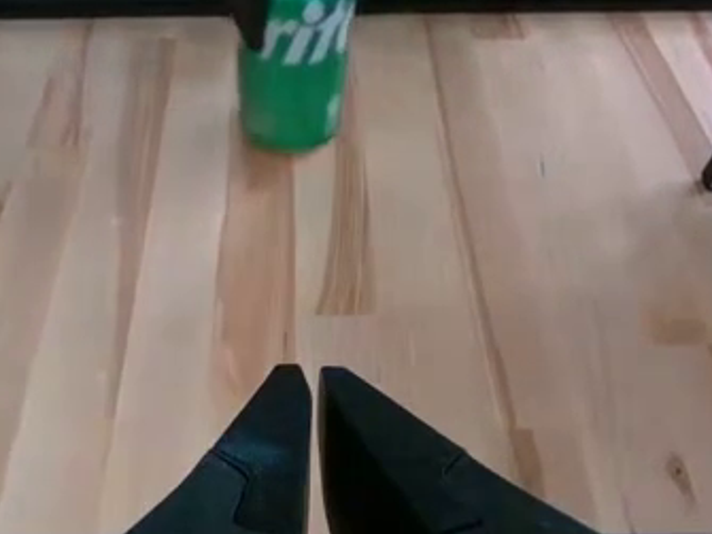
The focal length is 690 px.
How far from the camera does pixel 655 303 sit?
0.387 meters

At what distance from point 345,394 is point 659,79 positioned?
19.33 inches

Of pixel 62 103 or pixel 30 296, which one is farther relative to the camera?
pixel 62 103

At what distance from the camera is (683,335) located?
376mm

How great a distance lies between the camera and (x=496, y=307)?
0.378m

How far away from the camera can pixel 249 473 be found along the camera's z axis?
68mm

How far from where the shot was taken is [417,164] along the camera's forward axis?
1.451 ft

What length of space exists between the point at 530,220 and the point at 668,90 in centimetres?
16.7

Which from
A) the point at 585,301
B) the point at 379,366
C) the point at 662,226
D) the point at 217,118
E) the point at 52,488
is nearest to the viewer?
the point at 52,488

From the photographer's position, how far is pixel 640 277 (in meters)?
0.398

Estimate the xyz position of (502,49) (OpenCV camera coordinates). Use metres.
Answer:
(0.104, -0.157, 0.524)

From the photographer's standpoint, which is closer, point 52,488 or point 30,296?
point 52,488

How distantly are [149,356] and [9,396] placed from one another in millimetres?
71

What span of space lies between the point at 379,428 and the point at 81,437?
10.68 inches

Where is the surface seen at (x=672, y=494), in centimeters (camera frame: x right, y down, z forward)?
(13.7, 10.0, 32.1)

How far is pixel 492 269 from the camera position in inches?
15.52

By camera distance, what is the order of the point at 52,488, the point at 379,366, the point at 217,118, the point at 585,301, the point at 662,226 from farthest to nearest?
the point at 217,118, the point at 662,226, the point at 585,301, the point at 379,366, the point at 52,488

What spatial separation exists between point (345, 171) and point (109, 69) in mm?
197

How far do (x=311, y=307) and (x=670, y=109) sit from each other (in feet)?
0.947

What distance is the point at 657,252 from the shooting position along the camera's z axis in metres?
0.411

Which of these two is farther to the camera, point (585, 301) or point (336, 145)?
point (336, 145)

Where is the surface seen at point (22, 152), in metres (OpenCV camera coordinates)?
(-0.217, -0.075, 0.427)

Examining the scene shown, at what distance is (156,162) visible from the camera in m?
0.429
